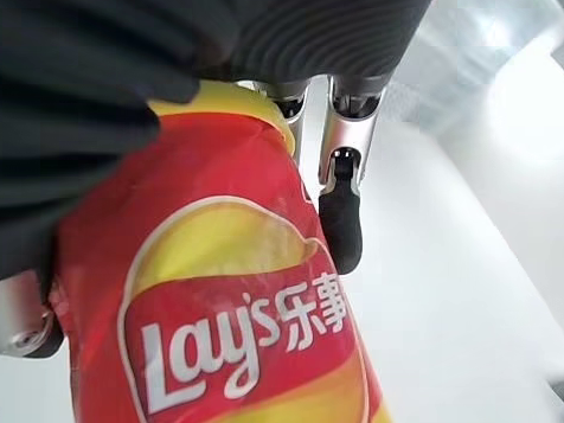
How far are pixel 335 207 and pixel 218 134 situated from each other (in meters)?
0.07

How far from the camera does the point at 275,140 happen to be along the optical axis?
0.09 meters

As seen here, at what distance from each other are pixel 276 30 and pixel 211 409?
7.0cm

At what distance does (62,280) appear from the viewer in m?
0.07

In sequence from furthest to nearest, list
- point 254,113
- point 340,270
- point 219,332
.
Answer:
point 340,270, point 254,113, point 219,332

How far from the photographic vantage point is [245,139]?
0.08m

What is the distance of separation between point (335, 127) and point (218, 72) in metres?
0.06

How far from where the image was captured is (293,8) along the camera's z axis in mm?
69

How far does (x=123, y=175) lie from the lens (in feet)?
0.24

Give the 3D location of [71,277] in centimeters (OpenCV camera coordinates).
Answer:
(-4.2, 1.3, 7.1)

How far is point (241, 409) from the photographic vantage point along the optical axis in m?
0.06

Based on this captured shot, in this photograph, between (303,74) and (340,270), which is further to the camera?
(340,270)

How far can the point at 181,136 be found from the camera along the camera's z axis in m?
0.08

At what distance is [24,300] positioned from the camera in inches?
3.00

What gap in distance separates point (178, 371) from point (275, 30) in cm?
6.5

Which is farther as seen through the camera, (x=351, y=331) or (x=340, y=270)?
(x=340, y=270)

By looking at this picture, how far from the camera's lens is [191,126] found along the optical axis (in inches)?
3.08

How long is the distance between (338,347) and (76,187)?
5.6 centimetres

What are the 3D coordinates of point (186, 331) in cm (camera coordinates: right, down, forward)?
(-1.7, 2.1, 6.4)

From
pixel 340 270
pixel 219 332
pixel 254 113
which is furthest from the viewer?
pixel 340 270

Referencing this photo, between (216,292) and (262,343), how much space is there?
0.50 inches

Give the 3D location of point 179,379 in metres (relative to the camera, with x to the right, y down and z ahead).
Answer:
(-0.018, 0.029, 0.062)

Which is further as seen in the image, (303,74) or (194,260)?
(303,74)
